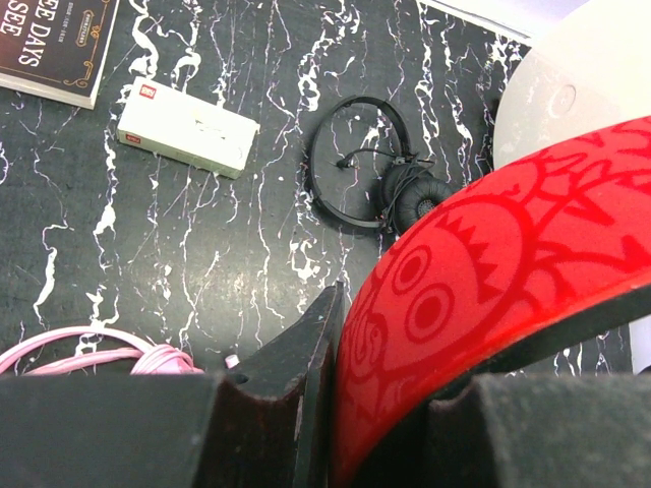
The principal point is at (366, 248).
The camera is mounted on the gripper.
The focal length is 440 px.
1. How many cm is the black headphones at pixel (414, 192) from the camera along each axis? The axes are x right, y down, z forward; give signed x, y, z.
(5.0, -5.8, 45.8)
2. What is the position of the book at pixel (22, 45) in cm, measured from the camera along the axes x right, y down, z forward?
(-29.4, -17.4, 37.2)
